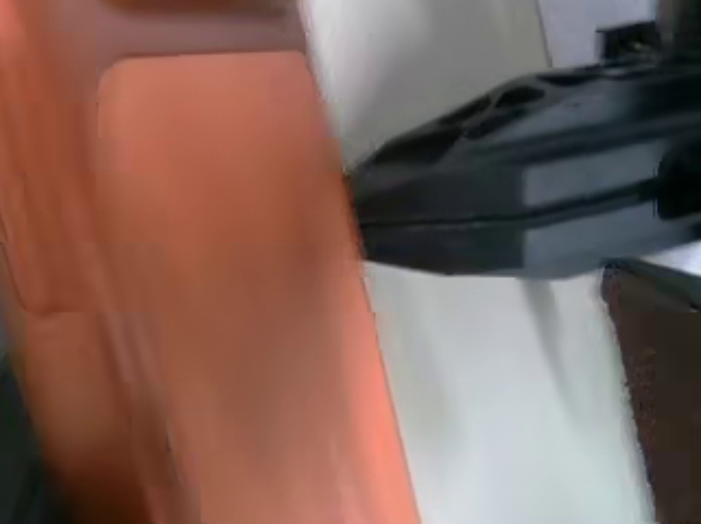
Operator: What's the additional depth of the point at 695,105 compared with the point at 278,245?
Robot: about 4.9 cm
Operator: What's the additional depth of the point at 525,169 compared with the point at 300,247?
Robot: about 2.7 cm
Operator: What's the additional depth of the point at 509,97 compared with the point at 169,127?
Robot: about 7.1 cm
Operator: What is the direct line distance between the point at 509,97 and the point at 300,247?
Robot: about 6.1 cm
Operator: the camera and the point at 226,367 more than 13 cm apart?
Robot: no
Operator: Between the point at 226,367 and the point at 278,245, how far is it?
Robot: about 2.0 cm
